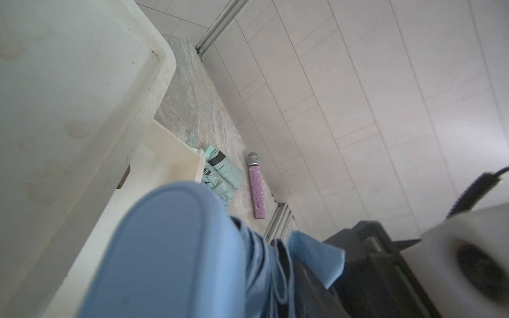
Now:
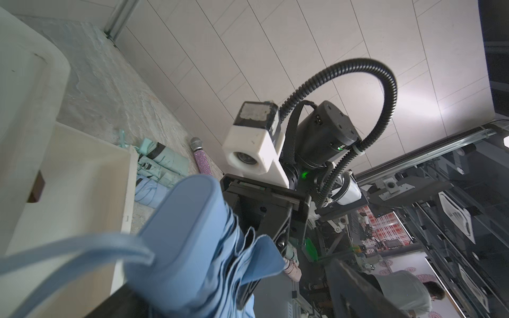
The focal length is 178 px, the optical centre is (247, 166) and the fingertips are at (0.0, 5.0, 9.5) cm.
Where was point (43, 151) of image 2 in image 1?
[139, 141]
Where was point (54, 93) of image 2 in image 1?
[160, 86]
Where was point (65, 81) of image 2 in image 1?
[170, 78]
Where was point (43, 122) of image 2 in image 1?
[145, 111]
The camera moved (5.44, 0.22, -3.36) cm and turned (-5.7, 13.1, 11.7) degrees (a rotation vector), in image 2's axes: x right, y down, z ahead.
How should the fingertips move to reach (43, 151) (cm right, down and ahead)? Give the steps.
In image 1: (139, 141)
Lens distortion: small
With the camera's turn undone = (139, 141) rotated by (5.7, -13.1, -11.7) degrees = (65, 148)
Parallax in x = 65 - 43 = 22 px
Pixels from centre = 65 - 247 = -182 px
Depth = (focal length * move right - pixels from centre * move ahead) / parallax = (178 * 5.44 - (-182) * (-3.36)) / 22 = (968.32 - 611.52) / 22 = 356.8 / 22 = 16.2 cm
Right of the camera = (x - centre x) * depth / focal length = (43 - 247) * 16.2 / 178 = -18.6 cm
Down from the camera = (y - centre y) * depth / focal length = (151 - 166) * 16.2 / 178 = -1.4 cm
From the fingertips = (right, down, depth) - fingertips = (-18.6, -1.4, 16.2) - (0.0, 5.0, 9.5) = (-18.6, -6.4, 6.7) cm
Between the fingers? no
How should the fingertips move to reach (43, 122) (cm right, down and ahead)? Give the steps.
In image 1: (145, 111)
Lens distortion: small, but non-square pixels can throw off triangulation
Depth by eye ~ 16.2 cm
Right of the camera = (x - centre x) * depth / focal length = (43 - 247) * 16.2 / 178 = -18.6 cm
Down from the camera = (y - centre y) * depth / focal length = (122 - 166) * 16.2 / 178 = -4.0 cm
From the fingertips = (right, down, depth) - fingertips = (-18.6, -4.0, 16.2) - (0.0, 5.0, 9.5) = (-18.6, -9.0, 6.7) cm
Between the fingers? no
